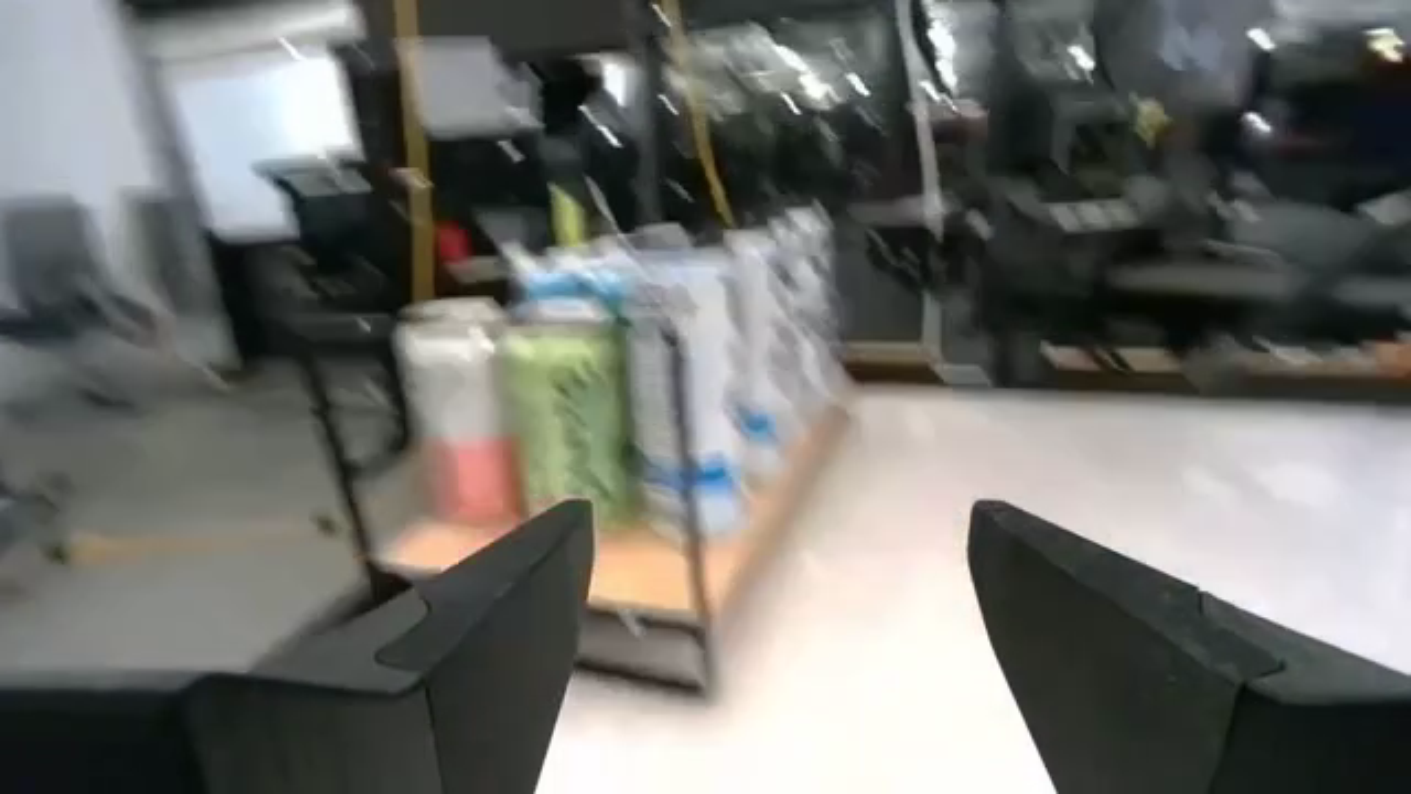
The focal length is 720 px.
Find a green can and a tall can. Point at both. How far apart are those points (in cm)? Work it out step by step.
Green can: pixel (561, 353), depth: about 36.9 cm
Tall can: pixel (453, 329), depth: about 38.4 cm
Offset in the image plane: about 6.3 cm
Depth offset = 38.4 - 36.9 = 1.5 cm
Total distance = sqrt(offset in the image plane^2 + depth offset^2) = sqrt(6.3^2 + 1.5^2) = 6.5 cm
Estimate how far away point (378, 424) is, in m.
3.402
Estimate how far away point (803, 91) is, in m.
3.228
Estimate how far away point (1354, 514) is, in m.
0.449
